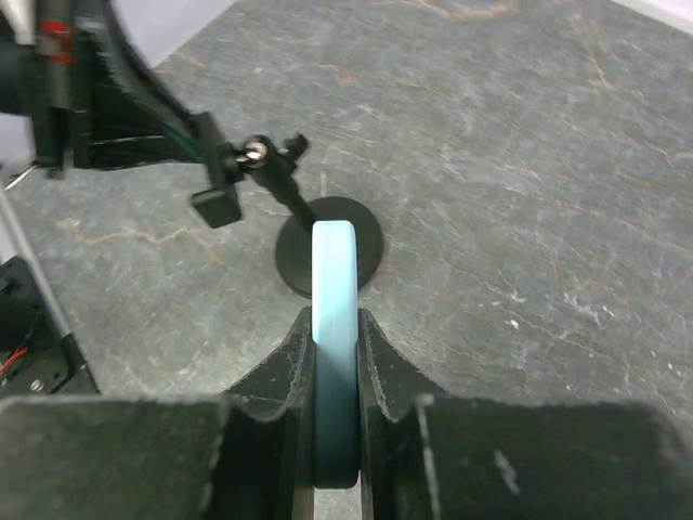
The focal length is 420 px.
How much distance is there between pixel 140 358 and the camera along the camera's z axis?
0.445 metres

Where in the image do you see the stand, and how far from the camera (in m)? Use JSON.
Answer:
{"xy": [370, 241], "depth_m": 0.417}

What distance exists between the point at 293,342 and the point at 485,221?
34.0 cm

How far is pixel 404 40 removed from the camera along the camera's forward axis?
523 millimetres

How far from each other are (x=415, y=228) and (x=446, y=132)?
0.118 m

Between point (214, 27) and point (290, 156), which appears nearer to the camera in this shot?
point (290, 156)

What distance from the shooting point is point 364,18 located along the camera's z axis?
55.4 centimetres

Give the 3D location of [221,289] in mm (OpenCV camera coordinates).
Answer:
(-131, 31, 451)

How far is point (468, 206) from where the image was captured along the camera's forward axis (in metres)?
0.419

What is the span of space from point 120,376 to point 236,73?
0.410 meters

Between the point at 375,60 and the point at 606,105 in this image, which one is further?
the point at 375,60

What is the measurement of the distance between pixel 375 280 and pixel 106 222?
0.355 m

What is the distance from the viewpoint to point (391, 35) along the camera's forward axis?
53.1 centimetres

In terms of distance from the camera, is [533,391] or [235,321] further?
[235,321]

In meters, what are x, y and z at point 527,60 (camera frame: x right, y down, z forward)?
(0.204, -0.223, 0.467)

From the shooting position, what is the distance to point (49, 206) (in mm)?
566

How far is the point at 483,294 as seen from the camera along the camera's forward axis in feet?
1.259

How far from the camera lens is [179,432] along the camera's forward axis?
1.28 inches
